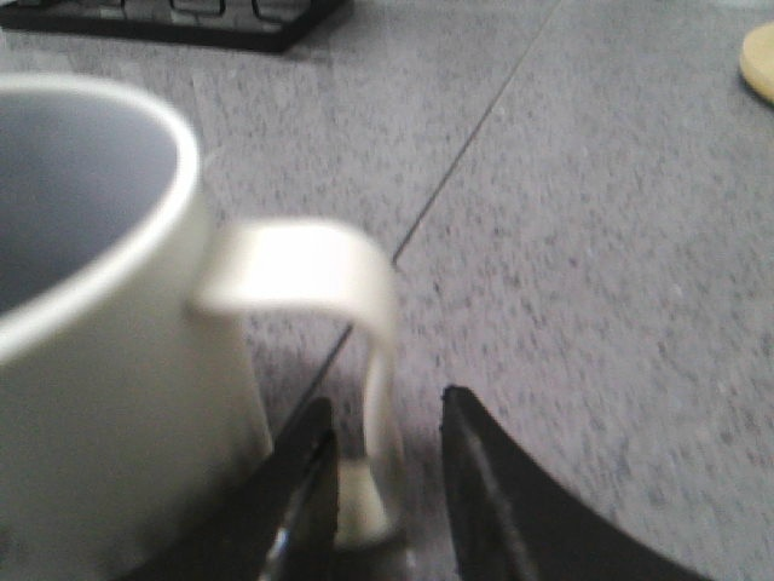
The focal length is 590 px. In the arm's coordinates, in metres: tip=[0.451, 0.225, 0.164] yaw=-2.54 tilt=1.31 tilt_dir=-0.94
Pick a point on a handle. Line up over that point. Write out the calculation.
Handle: at (362, 315)
Where the gripper would land: (395, 439)
Gap right in the picture: about 0.002 m
Gap up in the picture: about -0.026 m, after correcting for the viewing angle (in raw pixels, the point is above the landing spot)
Picture right, in the arm's axes = (cos(yaw), sin(yaw)) = (cos(-2.54), sin(-2.54)) = (-0.824, -0.566)
Picture up, in the arm's axes = (-sin(yaw), cos(yaw)) = (0.566, -0.824)
Move = gap right * picture right + gap up * picture up = 0.002 * (-0.824, -0.566) + (-0.026) * (0.566, -0.824) = (-0.016, 0.020) m
New position = tip + move = (0.451, 0.225) + (-0.016, 0.020) = (0.435, 0.245) m
Length of the move = sqrt((-0.016)^2 + 0.020^2) = 0.026 m
Lined up to begin with (within 0.02 m)? 0.026 >= 0.02, so no
